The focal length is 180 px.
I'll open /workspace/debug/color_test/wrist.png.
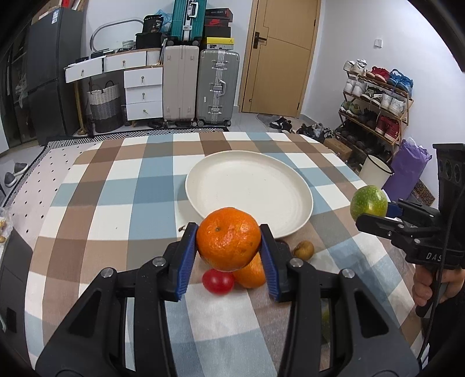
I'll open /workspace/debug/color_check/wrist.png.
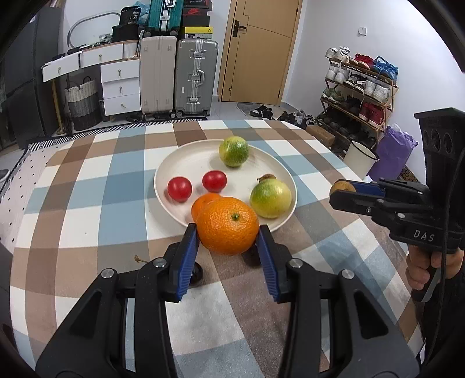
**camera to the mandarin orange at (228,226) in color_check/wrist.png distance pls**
10 cm.

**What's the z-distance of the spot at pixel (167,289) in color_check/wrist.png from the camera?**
6 cm.

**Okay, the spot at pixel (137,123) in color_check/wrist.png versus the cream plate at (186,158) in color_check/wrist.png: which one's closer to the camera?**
The cream plate at (186,158) in color_check/wrist.png.

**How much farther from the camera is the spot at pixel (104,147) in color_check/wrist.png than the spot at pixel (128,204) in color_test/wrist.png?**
8 cm.

